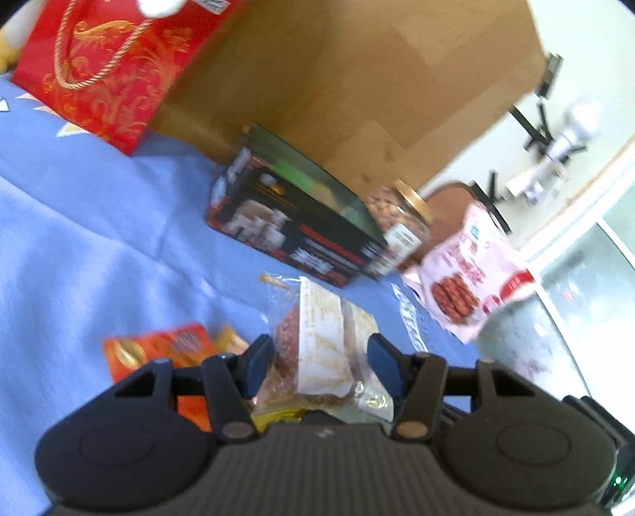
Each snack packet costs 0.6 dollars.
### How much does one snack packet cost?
0.6 dollars

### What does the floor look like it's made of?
Wood, or something wood-look

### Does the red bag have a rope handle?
Yes, it does

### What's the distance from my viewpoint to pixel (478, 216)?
About 51.2 centimetres.

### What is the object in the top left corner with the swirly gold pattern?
A red gift bag

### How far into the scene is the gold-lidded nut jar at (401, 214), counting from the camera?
About 42.3 centimetres.

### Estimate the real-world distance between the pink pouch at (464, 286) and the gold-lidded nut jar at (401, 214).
About 22.4 centimetres.

